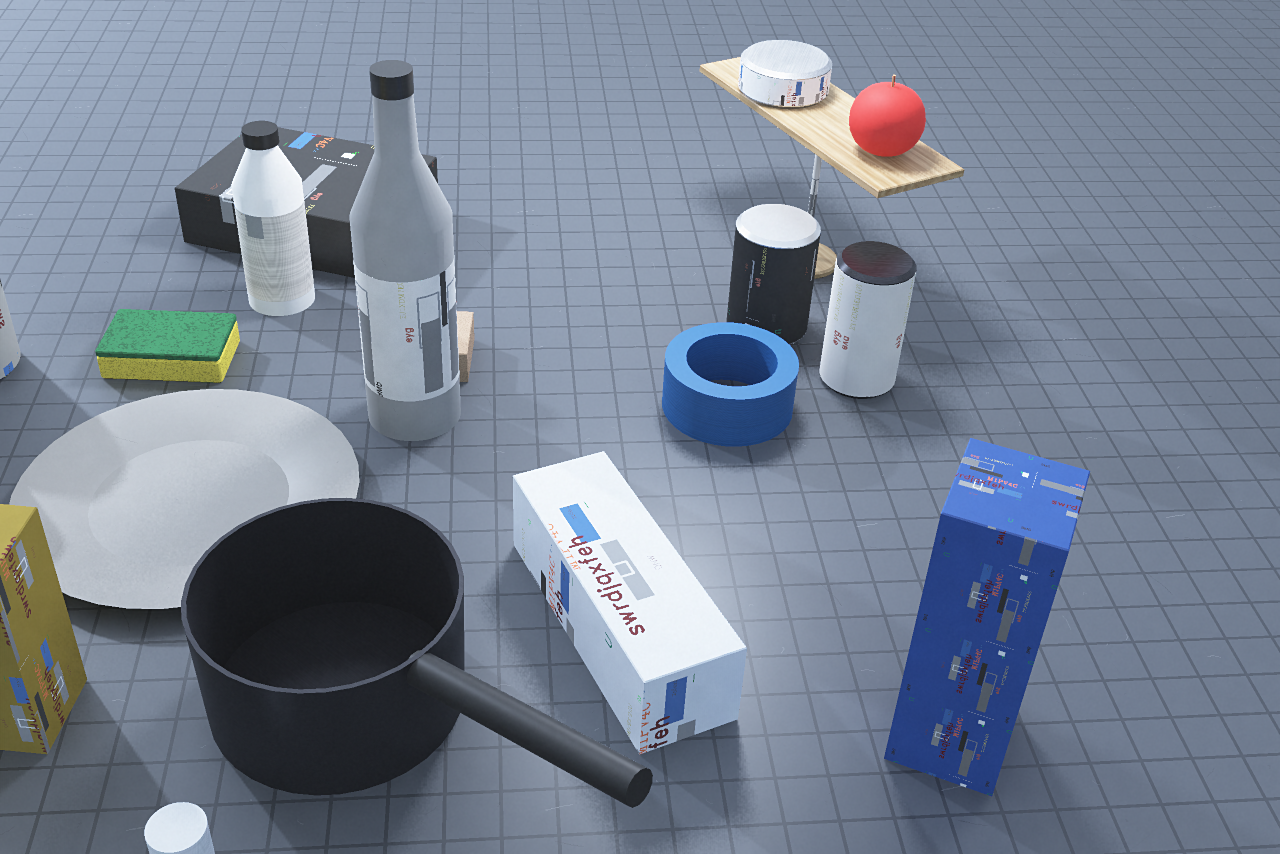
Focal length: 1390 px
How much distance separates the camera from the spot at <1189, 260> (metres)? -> 1.412 m
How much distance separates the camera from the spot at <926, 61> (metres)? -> 1.787 m
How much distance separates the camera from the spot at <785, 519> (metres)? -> 1.069 m
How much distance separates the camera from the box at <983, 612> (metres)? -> 0.789 m
